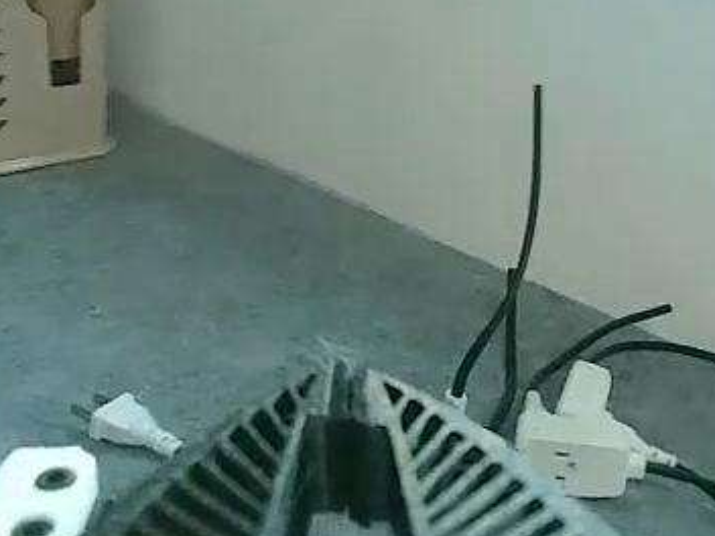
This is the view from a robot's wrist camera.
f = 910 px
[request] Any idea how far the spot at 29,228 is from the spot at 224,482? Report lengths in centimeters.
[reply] 48.0cm
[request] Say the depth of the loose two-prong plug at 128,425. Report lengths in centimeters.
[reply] 39.4cm
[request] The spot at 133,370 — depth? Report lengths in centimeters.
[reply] 44.5cm
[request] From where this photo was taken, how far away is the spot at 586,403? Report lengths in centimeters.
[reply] 43.5cm
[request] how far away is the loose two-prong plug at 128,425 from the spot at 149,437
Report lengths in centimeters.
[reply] 1.0cm
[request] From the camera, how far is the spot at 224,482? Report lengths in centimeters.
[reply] 9.8cm
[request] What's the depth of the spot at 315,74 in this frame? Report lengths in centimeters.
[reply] 64.8cm
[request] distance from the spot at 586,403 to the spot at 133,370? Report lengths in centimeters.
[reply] 21.4cm
